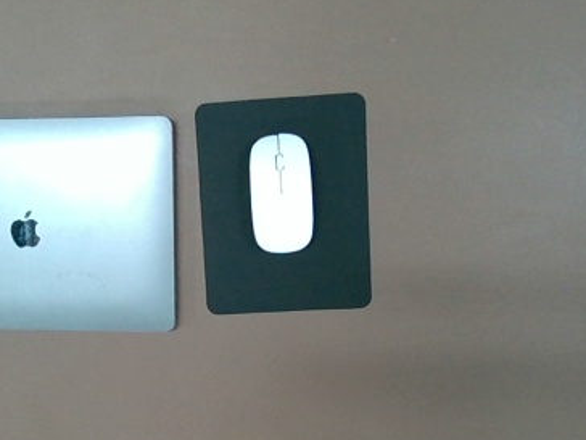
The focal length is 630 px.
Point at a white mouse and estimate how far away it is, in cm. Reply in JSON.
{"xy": [280, 168], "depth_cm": 59.3}
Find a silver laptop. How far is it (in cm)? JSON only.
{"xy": [31, 224], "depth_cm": 62.8}
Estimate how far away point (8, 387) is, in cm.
66.1
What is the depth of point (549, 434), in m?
0.629
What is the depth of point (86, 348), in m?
0.649
